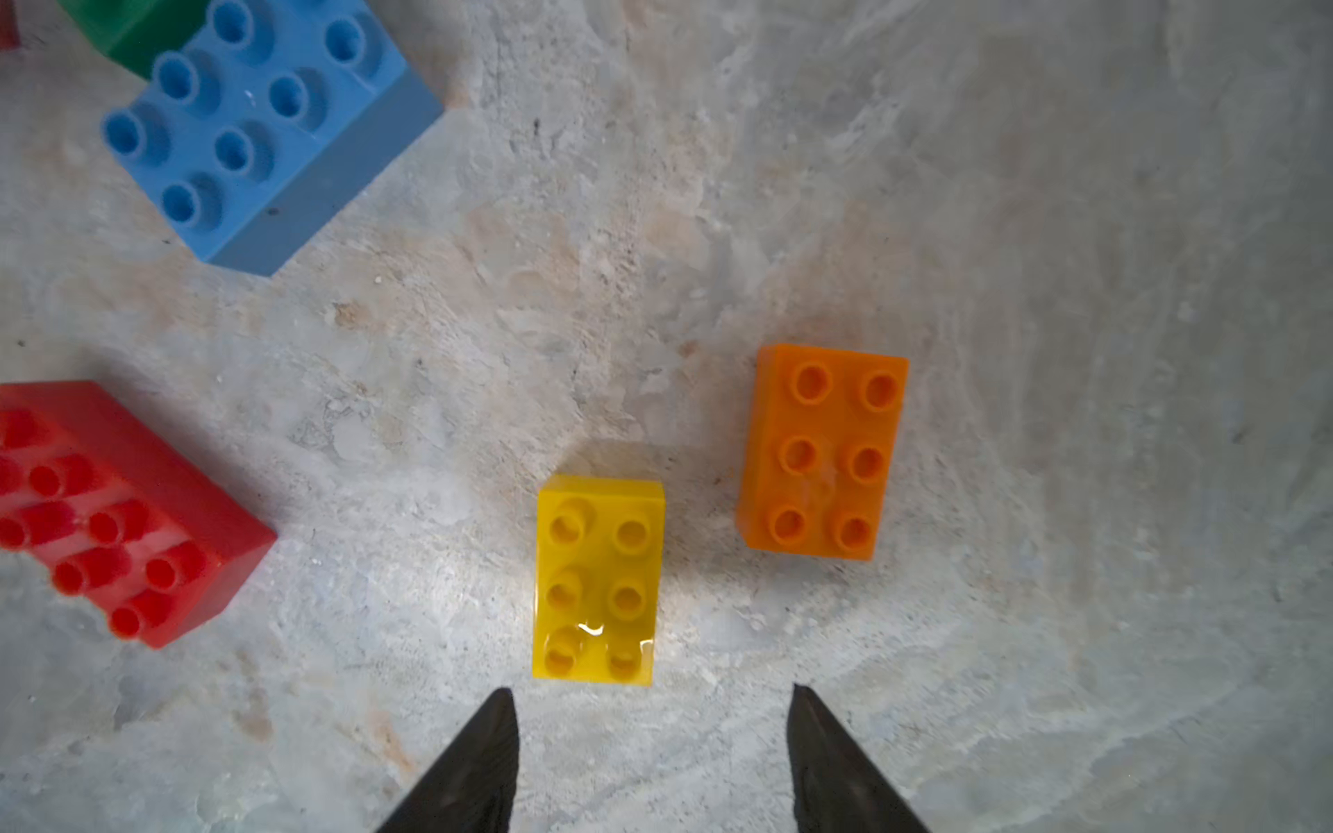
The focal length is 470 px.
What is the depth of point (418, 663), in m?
0.143
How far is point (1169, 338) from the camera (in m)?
0.129
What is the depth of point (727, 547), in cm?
13.7
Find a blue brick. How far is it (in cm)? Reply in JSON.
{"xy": [271, 116], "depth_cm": 10.1}
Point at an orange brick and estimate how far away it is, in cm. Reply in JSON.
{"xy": [826, 409], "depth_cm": 11.2}
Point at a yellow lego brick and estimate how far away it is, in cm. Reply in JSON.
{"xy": [599, 518], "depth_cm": 11.3}
